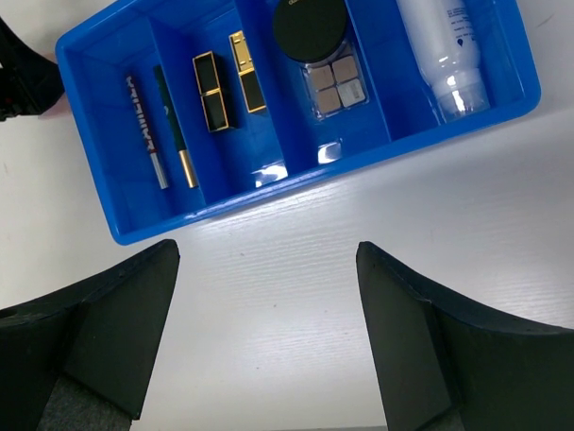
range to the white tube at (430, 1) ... 27 centimeters
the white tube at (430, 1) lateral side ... right
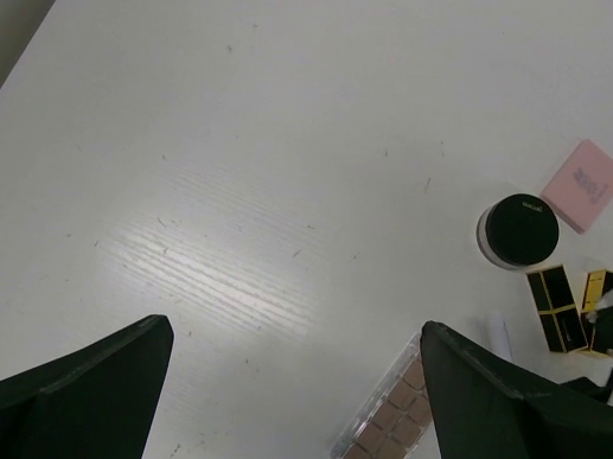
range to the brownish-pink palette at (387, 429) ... 38 centimeters
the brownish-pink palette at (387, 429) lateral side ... right
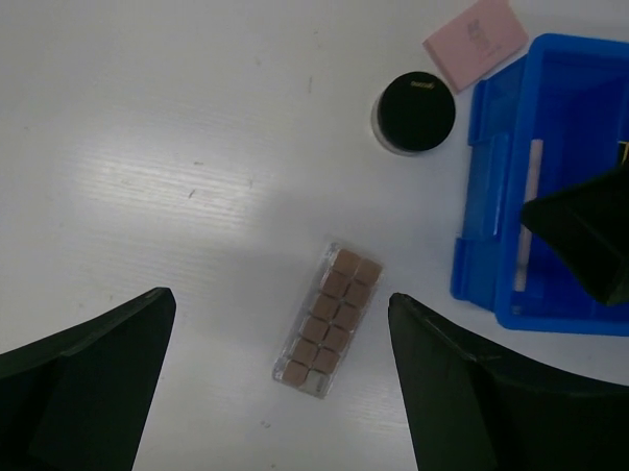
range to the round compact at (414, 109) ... 32 centimeters
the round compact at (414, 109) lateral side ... right
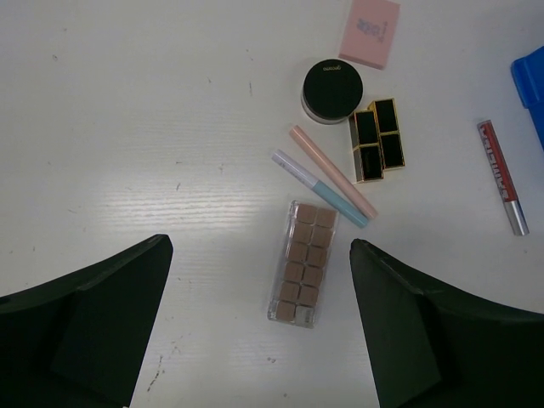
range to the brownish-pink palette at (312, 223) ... 35 centimeters
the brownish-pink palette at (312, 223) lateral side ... right
